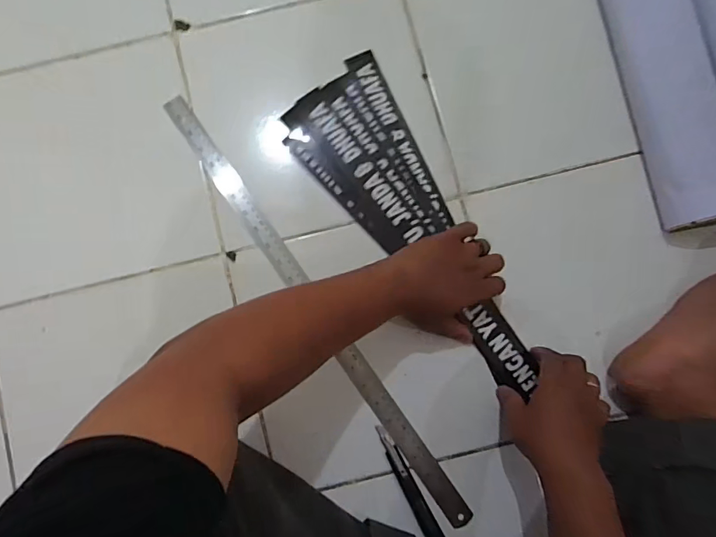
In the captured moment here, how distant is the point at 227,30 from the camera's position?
2.012ft

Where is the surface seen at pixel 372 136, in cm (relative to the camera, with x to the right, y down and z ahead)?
(1.5, -16.3, 60.1)

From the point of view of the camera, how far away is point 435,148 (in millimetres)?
604

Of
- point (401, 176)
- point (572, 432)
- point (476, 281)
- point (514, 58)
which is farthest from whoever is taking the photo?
point (514, 58)

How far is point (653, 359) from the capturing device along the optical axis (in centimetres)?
54.3

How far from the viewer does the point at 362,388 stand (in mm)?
546

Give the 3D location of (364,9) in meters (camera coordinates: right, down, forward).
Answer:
(0.005, -0.328, 0.628)

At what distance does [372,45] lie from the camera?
625 millimetres

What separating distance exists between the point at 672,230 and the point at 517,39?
309 mm

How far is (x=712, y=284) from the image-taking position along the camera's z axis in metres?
0.564

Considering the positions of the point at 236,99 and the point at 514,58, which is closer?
the point at 236,99

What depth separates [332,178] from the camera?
0.584 metres

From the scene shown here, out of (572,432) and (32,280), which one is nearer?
(572,432)

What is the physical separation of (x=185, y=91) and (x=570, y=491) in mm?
622

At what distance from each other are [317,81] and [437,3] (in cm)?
20.0

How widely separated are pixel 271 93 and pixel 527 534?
616 millimetres

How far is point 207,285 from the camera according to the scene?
553 mm

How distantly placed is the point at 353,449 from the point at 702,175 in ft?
1.758

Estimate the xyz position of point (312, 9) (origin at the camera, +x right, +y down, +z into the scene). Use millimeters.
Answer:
(-61, -329, 622)

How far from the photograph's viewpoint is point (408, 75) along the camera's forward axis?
2.039 ft

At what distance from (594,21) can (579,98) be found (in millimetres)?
90

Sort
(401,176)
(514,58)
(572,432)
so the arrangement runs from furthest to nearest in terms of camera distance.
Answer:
(514,58)
(401,176)
(572,432)

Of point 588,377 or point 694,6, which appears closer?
point 588,377
